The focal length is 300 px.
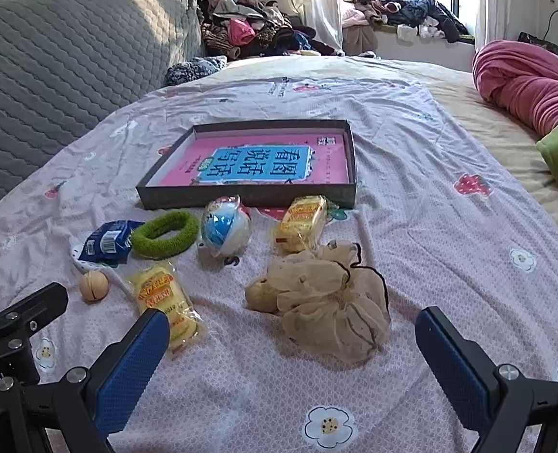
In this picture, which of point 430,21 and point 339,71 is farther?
point 430,21

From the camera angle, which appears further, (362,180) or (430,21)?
(430,21)

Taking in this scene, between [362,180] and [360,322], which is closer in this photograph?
[360,322]

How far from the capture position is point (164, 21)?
3.797 ft

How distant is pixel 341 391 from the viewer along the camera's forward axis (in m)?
0.176

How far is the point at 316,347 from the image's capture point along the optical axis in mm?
195

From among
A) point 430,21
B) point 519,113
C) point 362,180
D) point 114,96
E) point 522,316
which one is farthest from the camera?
point 430,21

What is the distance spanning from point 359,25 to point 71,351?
2886 mm

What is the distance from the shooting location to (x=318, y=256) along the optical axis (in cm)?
23.2

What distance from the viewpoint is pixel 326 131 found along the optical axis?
0.521m

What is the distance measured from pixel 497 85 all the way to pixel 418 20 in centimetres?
219.3

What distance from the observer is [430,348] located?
9.1cm

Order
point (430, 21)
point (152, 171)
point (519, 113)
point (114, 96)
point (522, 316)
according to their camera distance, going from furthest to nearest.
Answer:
point (430, 21) > point (114, 96) > point (519, 113) > point (152, 171) > point (522, 316)

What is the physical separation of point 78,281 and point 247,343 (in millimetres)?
216

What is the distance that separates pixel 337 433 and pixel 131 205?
15.45 inches

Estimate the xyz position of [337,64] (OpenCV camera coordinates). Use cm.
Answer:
(27.5, -77.9, 125.4)

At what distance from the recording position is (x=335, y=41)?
6.922 feet

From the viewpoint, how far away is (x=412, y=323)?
0.690 ft

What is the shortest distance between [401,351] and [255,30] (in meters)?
2.035

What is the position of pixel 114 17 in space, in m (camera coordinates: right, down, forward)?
(-0.677, -0.836, 0.835)

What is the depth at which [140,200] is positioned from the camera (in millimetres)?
418

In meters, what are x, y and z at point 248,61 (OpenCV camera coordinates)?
(-0.188, -0.963, 1.535)

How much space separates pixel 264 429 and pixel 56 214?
1.448 ft
